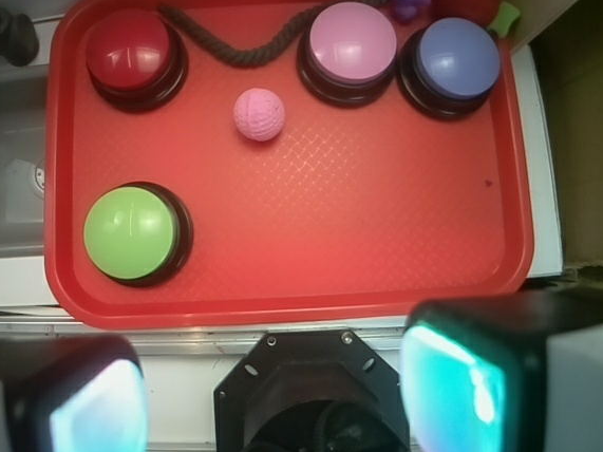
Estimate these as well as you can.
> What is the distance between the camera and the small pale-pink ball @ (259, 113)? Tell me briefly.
272 millimeters, roughly.
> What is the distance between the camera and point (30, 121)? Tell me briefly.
287 millimeters, roughly.
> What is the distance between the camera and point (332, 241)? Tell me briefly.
294 millimeters, roughly.
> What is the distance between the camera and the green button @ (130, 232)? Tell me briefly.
252 millimeters, roughly.
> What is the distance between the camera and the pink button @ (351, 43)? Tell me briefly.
273 millimeters, roughly.
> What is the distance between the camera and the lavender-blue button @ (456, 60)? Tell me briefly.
279 millimeters, roughly.
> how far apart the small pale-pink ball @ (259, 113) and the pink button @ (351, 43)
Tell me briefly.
Close to 91 millimeters.
